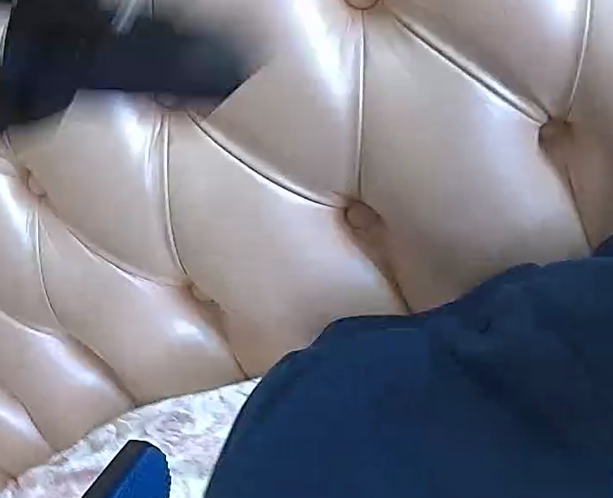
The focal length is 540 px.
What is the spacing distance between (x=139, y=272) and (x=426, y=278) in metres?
0.224

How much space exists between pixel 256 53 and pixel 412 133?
111 millimetres

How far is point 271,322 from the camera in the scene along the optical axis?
0.418m

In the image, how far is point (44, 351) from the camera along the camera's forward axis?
0.474 m

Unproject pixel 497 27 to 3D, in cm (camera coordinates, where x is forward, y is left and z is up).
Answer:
(28.6, -10.9, 13.5)

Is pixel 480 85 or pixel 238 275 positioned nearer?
pixel 480 85

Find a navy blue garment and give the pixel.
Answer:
[576,474]

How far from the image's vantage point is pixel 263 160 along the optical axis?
0.355 metres

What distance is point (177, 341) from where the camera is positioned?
444 mm

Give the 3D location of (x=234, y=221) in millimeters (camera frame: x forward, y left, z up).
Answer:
(381, 52, 20)

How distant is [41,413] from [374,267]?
39.7 centimetres

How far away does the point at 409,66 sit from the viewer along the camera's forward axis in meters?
0.309

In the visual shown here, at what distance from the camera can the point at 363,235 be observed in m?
0.373

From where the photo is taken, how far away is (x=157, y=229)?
39.4 centimetres

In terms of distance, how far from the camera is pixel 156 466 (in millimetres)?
106

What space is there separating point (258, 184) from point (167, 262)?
0.332 feet
